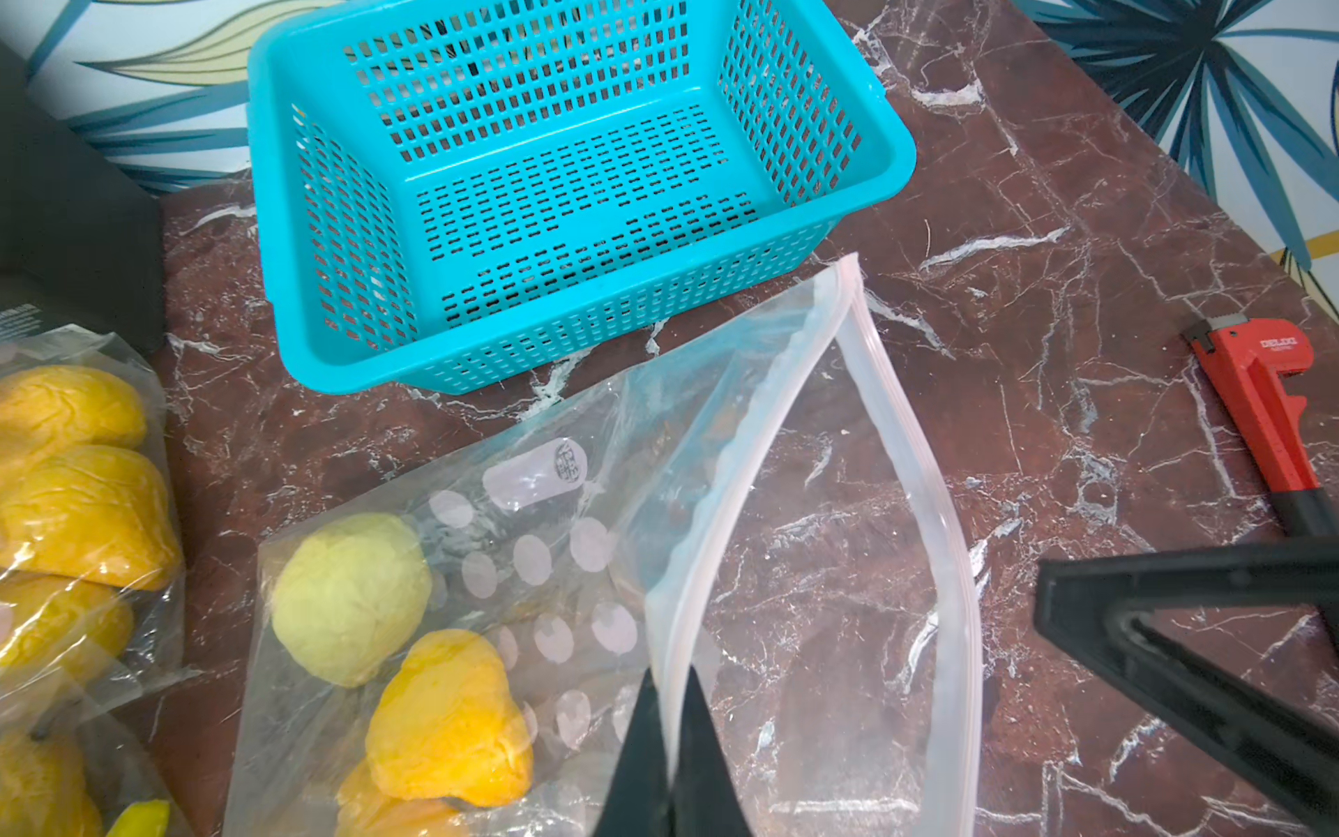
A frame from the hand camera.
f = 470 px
To bring the round pale green fruit located at (351, 598) to the horizontal middle of the image, push it to the right.
The translation of the yellow-orange pear located at (450, 717) that puts it where the round pale green fruit located at (351, 598) is, in camera coordinates, is 5.9 cm left, 4.9 cm up and 1.6 cm forward.
